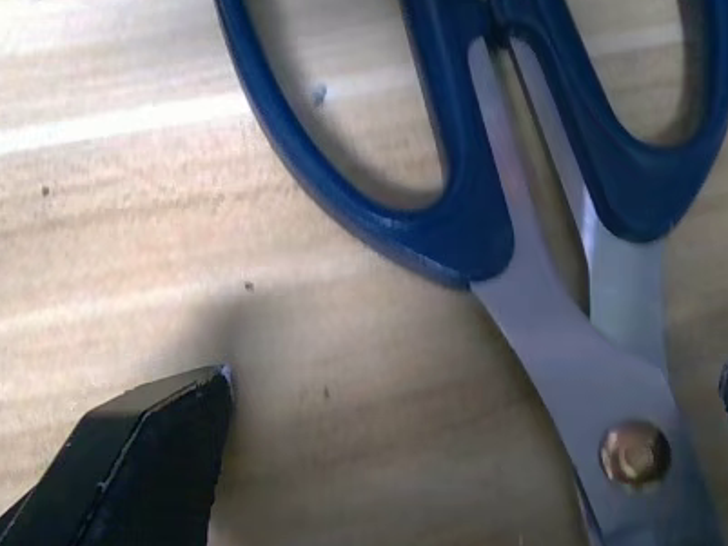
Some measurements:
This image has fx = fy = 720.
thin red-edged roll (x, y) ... not in this picture
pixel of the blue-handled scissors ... column 560, row 253
